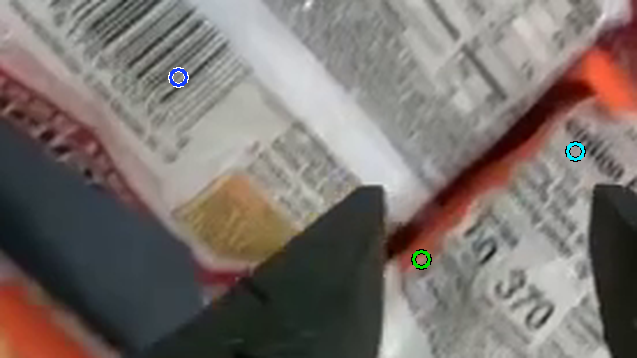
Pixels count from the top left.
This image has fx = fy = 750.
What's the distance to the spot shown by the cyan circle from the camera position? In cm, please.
12.8 cm.
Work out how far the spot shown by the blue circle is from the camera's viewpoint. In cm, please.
12.4 cm.
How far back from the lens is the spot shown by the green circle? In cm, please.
13.8 cm.
